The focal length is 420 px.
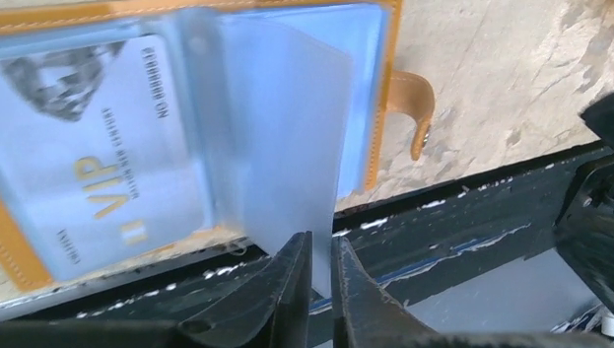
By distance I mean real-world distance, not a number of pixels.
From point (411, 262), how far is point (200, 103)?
206 mm

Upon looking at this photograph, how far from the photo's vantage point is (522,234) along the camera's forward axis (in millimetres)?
356

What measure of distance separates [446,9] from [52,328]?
0.19 metres

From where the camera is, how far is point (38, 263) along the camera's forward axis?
0.539ft

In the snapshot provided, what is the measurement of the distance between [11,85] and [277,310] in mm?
99

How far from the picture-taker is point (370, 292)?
0.09 meters

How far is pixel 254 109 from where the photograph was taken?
0.15m

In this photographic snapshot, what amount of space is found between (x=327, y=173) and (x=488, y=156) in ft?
0.55

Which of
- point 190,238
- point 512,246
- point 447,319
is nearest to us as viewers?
point 190,238

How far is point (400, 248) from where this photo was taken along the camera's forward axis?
282 millimetres

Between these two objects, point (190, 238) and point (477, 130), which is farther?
point (477, 130)

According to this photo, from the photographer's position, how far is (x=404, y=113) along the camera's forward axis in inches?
8.21

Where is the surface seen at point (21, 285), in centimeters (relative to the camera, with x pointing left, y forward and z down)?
(11.0, 17.2, 4.3)

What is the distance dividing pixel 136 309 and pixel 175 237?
51 mm

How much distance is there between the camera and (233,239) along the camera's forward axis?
0.21 meters

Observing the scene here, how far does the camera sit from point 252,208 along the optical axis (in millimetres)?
181

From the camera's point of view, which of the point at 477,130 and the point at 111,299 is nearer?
the point at 111,299

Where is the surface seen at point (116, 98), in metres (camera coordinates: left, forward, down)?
(0.059, 0.137, -0.024)

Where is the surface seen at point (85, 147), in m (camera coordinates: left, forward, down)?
(0.071, 0.142, -0.009)

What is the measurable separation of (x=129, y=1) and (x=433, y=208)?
208 millimetres

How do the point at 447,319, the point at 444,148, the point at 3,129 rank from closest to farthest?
the point at 3,129 < the point at 444,148 < the point at 447,319

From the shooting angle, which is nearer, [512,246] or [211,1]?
[211,1]

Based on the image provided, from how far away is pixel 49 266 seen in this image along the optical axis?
166 mm
